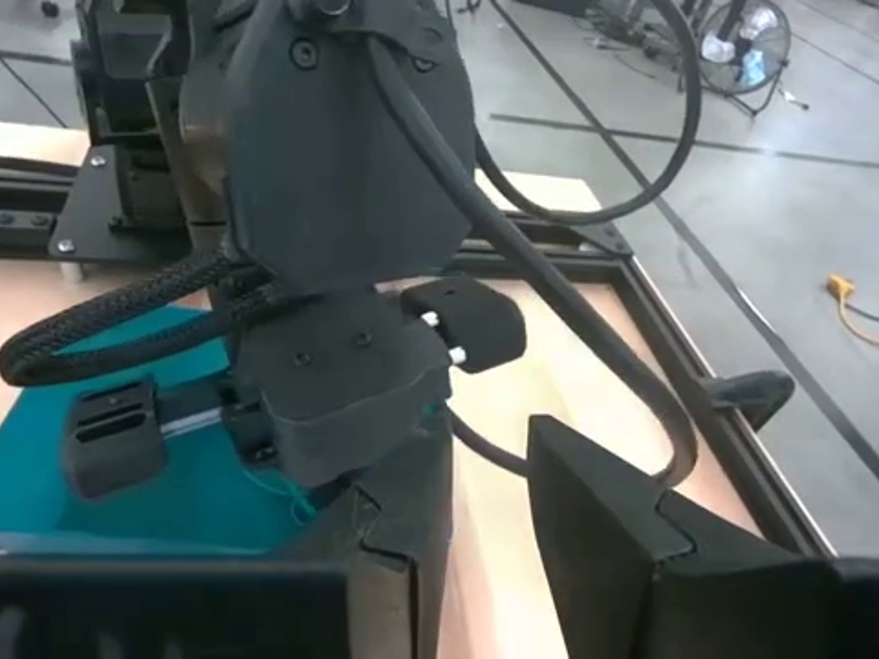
how much to move the arm left or right and up or down so it lines up with the teal bin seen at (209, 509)
[centimetres]
Approximately 12.4 centimetres left and 13.0 centimetres down.
Along the gripper's pointing direction, how far is the fingertip plane from the teal bin? [centimetres]
Around 14.9 centimetres forward.
